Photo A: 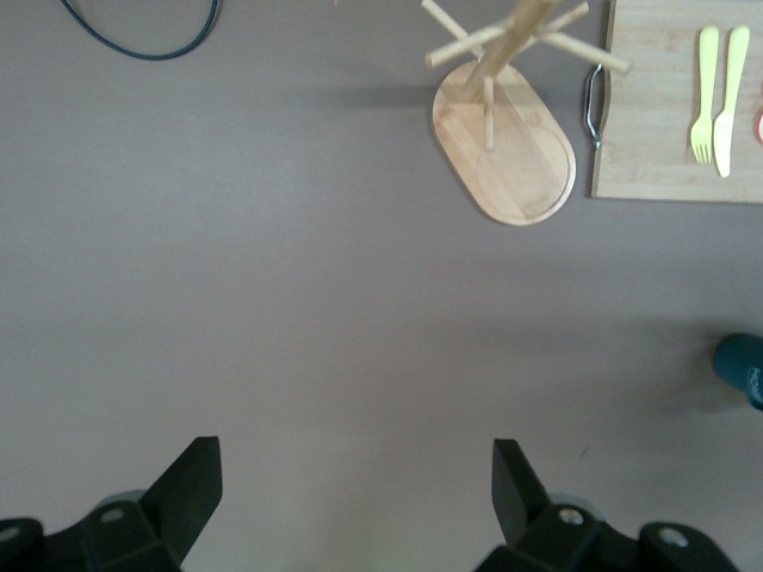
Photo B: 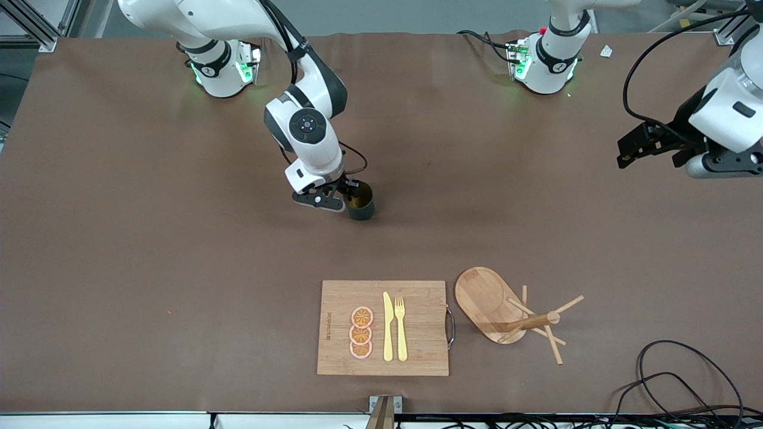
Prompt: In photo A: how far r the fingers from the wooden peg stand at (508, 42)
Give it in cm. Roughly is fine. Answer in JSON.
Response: {"answer_cm": 35}

